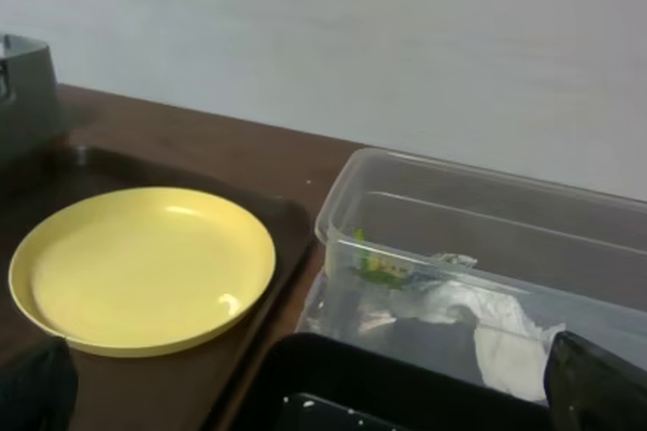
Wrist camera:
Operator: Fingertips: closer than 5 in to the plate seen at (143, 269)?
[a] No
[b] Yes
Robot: a
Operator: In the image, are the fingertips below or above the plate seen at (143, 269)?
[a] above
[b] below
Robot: b
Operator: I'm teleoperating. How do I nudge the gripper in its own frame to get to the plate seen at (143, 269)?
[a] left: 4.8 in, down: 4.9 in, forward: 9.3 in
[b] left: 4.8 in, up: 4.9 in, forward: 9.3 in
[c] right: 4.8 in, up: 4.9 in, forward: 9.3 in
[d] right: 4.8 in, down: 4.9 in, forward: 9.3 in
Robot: a
